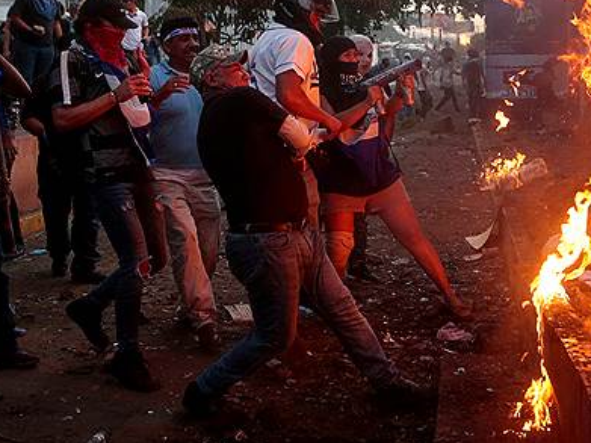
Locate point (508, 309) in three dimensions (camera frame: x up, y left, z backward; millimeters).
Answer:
(-689, -1668, -7074)

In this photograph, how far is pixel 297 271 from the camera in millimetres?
5006

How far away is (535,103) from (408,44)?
20.2 m

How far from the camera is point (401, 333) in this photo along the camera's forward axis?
689 centimetres

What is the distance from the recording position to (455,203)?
1311cm

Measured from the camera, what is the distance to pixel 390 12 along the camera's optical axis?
76.0 feet

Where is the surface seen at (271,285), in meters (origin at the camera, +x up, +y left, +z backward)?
(-0.34, 0.12, -4.96)

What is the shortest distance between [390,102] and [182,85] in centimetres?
185

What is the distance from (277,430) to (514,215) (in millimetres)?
4490

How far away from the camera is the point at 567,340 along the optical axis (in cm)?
417

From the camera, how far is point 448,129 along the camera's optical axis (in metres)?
24.4

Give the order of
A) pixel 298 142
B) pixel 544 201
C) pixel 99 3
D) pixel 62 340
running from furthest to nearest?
pixel 544 201 > pixel 62 340 > pixel 99 3 > pixel 298 142

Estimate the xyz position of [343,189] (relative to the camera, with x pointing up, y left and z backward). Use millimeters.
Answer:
(230, -354, -6664)

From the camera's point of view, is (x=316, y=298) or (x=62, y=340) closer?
(x=316, y=298)

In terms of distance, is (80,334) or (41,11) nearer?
(80,334)

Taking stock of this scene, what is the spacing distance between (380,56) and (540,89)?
8.53 meters

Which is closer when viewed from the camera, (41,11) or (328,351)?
(328,351)

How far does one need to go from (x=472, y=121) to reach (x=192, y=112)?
1971 cm

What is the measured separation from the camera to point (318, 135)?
226 inches

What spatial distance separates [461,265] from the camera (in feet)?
29.9

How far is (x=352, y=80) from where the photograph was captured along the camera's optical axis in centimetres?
717

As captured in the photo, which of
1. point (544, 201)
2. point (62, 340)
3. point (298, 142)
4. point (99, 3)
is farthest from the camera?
point (544, 201)

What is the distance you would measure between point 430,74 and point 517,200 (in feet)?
75.2
